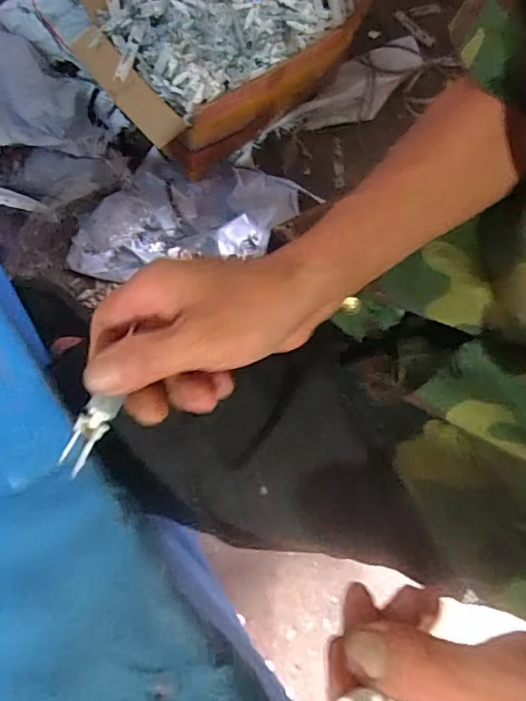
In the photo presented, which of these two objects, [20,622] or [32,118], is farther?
[32,118]

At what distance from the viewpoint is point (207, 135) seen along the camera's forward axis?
84.8 centimetres

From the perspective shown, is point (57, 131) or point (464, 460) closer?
point (464, 460)

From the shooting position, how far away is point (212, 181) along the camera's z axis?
1.012 meters

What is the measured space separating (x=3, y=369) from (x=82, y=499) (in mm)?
86

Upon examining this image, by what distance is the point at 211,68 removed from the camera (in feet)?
2.650

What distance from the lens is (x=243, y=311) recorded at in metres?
0.276

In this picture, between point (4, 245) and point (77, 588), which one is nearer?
point (77, 588)

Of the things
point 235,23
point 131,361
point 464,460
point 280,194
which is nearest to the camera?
point 131,361

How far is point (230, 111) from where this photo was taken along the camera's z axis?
824 mm

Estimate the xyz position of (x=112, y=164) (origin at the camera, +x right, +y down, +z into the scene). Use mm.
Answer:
(-292, -364, 957)

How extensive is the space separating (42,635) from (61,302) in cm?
61.3

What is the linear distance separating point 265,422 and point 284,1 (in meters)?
0.836

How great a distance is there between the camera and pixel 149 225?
0.983m

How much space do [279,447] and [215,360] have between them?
0.104m

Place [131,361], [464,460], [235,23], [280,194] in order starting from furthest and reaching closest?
[280,194] > [235,23] > [464,460] > [131,361]

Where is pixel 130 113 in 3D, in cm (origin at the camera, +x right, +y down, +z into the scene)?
(-22.9, -40.8, 83.0)

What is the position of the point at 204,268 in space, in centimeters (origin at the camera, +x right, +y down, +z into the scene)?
(-3.2, -4.7, 28.3)

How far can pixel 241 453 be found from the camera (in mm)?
356

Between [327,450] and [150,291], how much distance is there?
0.511ft

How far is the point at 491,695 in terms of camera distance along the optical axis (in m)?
0.240

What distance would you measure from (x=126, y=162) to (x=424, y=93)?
66.0cm

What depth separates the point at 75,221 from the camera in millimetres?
962
